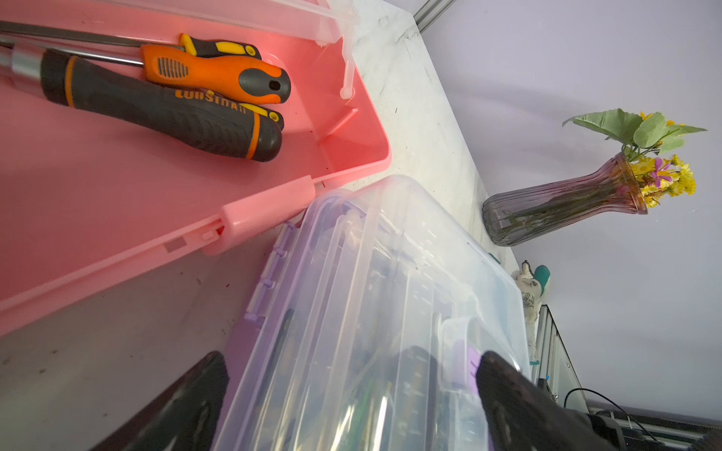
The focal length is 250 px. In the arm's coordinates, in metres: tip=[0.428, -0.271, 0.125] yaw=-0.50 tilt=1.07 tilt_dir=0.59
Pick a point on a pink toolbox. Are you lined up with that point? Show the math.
Pink toolbox: at (116, 199)
Going straight down, the gripper lands at: (255, 356)
Offset right in the image ≈ -0.092 m
Offset up in the image ≈ 0.075 m
Image right, in the arm's axes = (cos(yaw), sin(yaw)) = (cos(-0.50), sin(-0.50)) = (0.878, -0.479)
Image up, in the arm's axes = (-sin(yaw), cos(yaw)) = (0.479, 0.878)
Move = offset right × image right + offset up × image up = -0.092 × (0.878, -0.479) + 0.075 × (0.479, 0.878) = (-0.045, 0.110) m
Target = tip + move = (0.428, -0.271) + (-0.045, 0.110) = (0.383, -0.161) m
Length of the move = √((-0.045)² + 0.110²) = 0.119 m
Lined up (within 0.02 m)? 0.119 ≥ 0.02, so no
